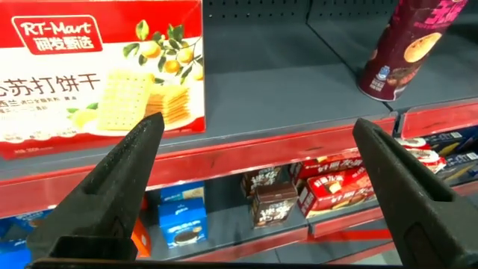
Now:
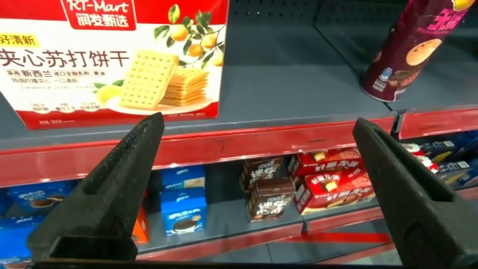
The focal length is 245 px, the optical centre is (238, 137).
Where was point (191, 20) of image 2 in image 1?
[162, 35]
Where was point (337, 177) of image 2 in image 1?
[341, 178]
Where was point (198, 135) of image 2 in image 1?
[185, 153]
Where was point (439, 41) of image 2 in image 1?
[439, 35]
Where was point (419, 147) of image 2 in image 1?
[425, 141]
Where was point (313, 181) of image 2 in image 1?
[316, 183]
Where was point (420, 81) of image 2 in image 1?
[420, 76]
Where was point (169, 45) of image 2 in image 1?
[141, 63]
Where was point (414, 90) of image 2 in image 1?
[414, 86]
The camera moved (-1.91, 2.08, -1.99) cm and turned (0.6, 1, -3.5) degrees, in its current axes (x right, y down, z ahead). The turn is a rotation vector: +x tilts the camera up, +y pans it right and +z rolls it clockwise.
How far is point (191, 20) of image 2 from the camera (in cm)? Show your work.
Same point in image 1: (162, 35)
Lens distortion: small
With the camera's turn undone = (162, 35) rotated by (-0.6, -1, 3.5) degrees = (164, 33)
Disparity in x = 164 - 191 = -27 px
Pixels from centre = 164 - 238 = -74 px
Depth = (focal length * move right - pixels from centre * move ahead) / disparity = (245 * (-1.91) - (-74) * (-1.99)) / (-27) = (-467.95 - 147.26) / (-27) = -615.21 / (-27) = 22.8 cm
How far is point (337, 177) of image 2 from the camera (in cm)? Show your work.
Same point in image 1: (341, 178)
Lens distortion: small
With the camera's turn undone = (341, 178) rotated by (-0.6, -1, 3.5) degrees = (333, 186)
Disparity in y = 186 - 177 = 9 px, too small to triangulate
Depth ~ 67.5 cm
